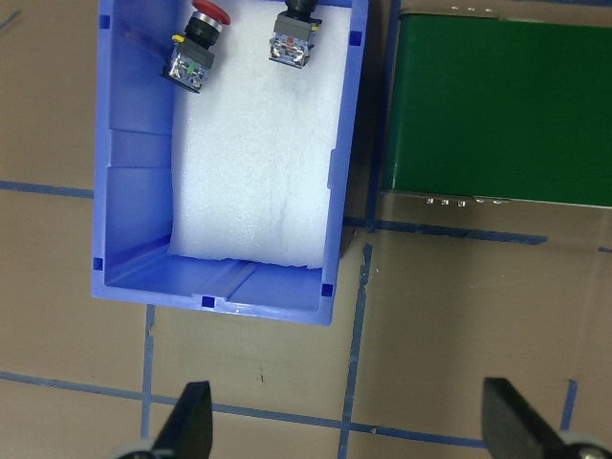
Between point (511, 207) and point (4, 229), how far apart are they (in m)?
0.580

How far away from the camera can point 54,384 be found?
548 millimetres

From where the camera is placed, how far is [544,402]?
19.17 inches

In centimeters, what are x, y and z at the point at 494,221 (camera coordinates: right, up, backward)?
(19.4, 0.8, -46.6)

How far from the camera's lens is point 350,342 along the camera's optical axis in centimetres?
50.0

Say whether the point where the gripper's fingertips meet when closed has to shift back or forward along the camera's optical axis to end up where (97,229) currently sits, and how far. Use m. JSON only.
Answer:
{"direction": "forward", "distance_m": 0.216}

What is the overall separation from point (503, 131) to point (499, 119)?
0.011 metres

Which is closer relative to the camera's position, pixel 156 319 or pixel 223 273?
pixel 223 273

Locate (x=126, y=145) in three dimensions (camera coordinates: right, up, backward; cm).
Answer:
(-16.3, 7.4, -39.2)

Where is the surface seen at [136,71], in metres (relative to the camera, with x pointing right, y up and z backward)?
(-0.156, 0.142, -0.397)

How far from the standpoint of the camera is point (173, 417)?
122 millimetres

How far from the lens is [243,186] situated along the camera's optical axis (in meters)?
0.460

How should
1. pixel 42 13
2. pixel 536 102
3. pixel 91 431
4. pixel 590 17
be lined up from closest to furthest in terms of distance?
pixel 536 102 → pixel 590 17 → pixel 42 13 → pixel 91 431

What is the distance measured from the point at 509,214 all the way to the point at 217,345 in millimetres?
355

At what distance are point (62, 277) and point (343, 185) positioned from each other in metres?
0.378

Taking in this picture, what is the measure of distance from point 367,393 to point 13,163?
19.31 inches

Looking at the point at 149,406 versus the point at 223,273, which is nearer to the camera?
the point at 223,273

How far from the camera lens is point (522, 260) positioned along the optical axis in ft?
1.538

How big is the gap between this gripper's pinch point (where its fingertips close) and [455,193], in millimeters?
285

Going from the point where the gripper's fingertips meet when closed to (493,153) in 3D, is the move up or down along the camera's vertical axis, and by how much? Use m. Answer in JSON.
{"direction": "up", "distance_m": 0.126}

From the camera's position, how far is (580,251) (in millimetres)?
461

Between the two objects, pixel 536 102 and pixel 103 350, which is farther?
pixel 103 350

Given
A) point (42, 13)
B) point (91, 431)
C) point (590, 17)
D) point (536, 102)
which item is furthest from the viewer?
point (91, 431)

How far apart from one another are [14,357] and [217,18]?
0.475m

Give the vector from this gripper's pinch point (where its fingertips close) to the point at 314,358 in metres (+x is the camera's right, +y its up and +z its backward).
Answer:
(-0.007, -0.090, -0.347)

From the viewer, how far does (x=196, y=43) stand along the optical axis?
1.357ft

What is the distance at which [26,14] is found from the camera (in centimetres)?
48.8
